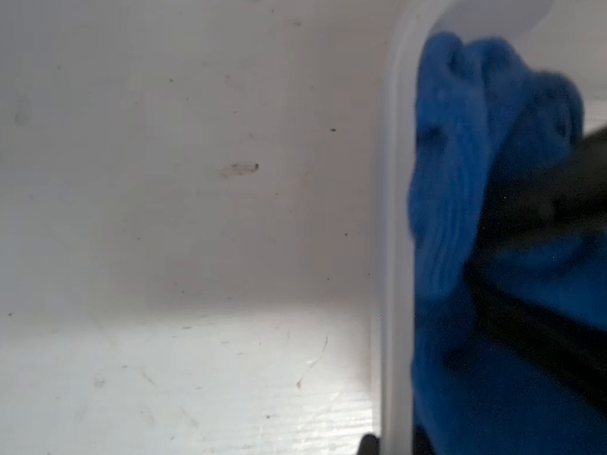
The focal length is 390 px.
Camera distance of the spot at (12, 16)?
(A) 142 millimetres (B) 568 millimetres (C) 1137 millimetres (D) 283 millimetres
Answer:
A
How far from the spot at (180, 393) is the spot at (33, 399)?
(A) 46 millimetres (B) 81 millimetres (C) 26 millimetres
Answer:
A
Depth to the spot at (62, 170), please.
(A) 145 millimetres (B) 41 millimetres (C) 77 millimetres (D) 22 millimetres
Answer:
A
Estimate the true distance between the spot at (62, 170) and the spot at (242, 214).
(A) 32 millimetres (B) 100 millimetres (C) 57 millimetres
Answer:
C
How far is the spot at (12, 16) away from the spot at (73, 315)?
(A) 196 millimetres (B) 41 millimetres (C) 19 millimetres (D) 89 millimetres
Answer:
D
